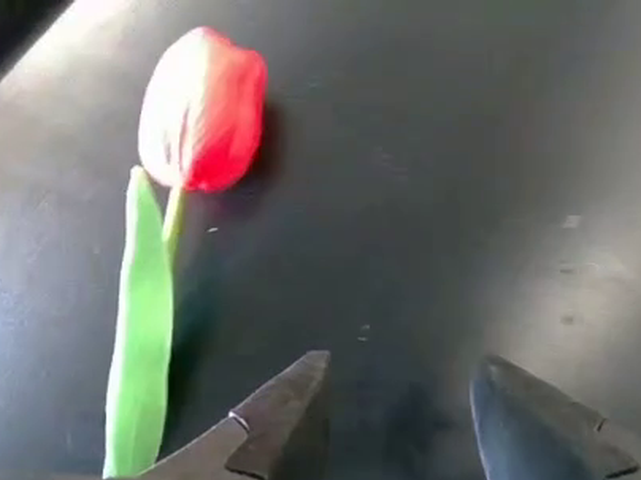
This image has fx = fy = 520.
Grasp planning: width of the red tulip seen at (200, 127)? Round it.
3 centimeters
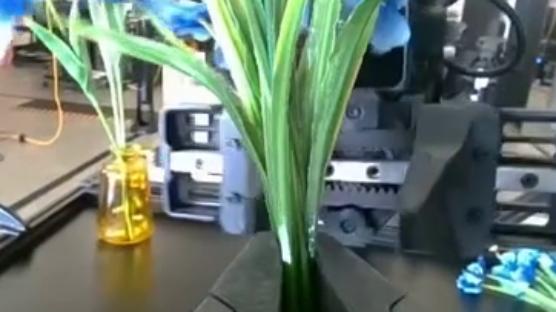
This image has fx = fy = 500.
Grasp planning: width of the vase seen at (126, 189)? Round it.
6 centimeters
